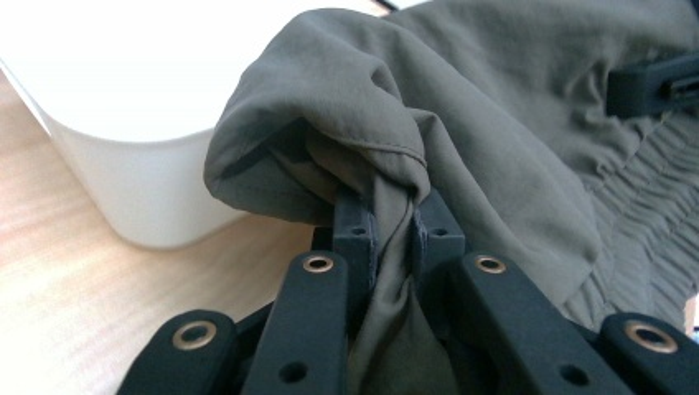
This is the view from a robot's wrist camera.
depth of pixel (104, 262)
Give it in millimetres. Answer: 190 millimetres
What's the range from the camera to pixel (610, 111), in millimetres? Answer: 167 millimetres
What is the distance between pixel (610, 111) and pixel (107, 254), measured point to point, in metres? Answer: 0.265 metres
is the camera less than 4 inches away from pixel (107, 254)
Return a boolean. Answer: False
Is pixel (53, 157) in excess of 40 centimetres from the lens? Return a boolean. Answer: False
